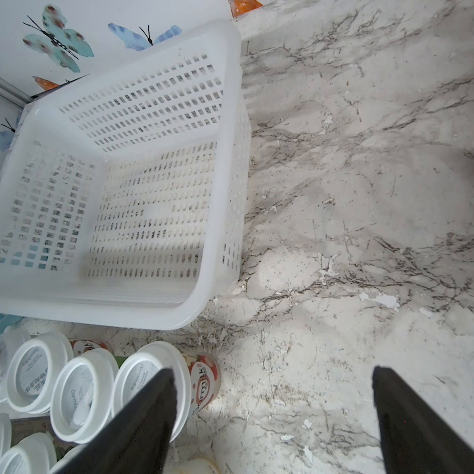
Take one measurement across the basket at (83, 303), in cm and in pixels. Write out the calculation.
True span ≈ 26.5 cm
Opposite edges: (98, 324), (120, 65)
Span in the image = √((120 − 98)² + (324 − 65)²) = 260 px
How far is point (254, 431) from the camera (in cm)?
24.4
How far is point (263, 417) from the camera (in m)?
0.243
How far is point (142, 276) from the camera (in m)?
0.342
